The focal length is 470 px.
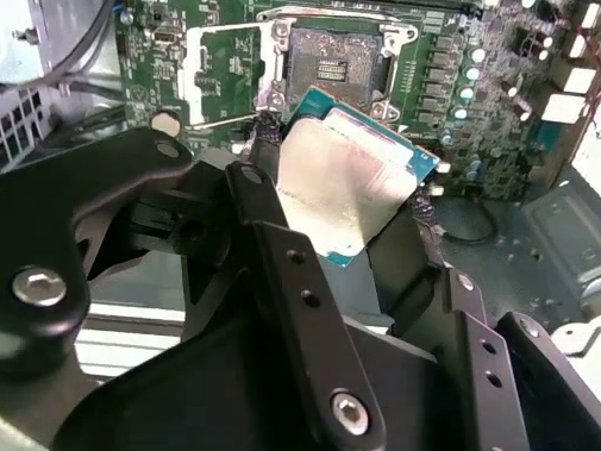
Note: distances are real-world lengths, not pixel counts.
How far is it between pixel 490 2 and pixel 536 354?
23.6 centimetres

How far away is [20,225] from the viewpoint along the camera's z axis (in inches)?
2.69

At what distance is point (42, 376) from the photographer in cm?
6.2

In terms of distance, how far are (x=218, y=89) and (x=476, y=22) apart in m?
0.17

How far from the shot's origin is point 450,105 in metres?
0.33

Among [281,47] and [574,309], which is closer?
[574,309]

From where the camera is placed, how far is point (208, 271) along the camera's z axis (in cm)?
11.0

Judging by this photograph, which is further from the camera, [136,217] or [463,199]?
[463,199]

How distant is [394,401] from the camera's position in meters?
0.08

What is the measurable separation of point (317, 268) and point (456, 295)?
0.04m

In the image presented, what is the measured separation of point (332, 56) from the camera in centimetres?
30.6

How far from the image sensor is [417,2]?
0.29 metres

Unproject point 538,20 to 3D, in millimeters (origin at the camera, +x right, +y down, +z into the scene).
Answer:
(149, -128, 291)

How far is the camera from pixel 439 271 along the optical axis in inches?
4.94

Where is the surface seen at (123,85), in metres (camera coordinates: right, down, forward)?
(-0.123, -0.097, 0.323)

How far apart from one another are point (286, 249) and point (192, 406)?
34 mm

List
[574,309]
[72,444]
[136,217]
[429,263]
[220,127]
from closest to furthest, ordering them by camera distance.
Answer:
[72,444], [136,217], [429,263], [574,309], [220,127]

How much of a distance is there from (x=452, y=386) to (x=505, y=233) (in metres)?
0.28

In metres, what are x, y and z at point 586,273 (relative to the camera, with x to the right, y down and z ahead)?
(0.155, 0.026, 0.256)

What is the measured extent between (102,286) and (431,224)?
185 millimetres

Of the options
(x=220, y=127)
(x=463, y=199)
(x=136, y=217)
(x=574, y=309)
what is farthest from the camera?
(x=463, y=199)

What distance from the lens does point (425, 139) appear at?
1.119 feet

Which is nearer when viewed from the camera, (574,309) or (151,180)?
(151,180)
